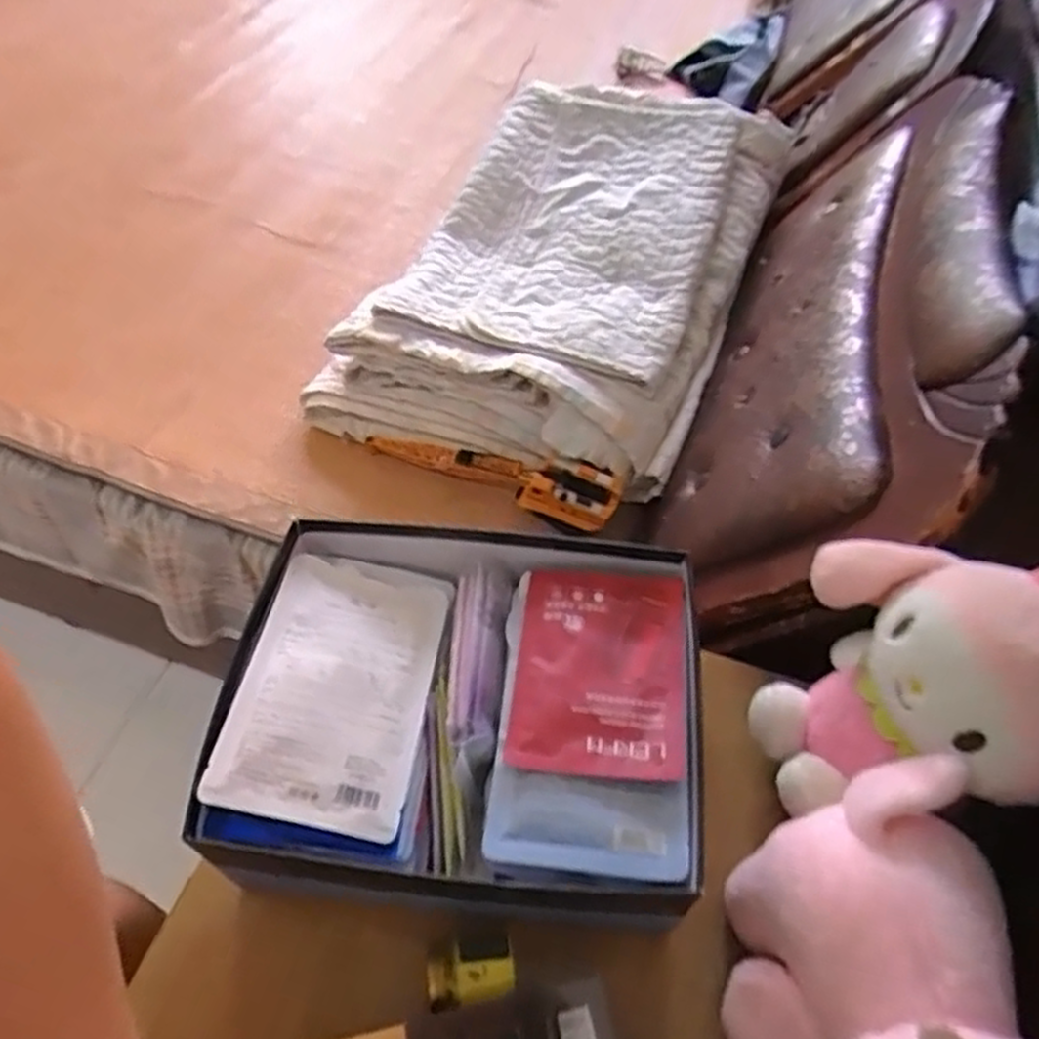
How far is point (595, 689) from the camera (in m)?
0.513
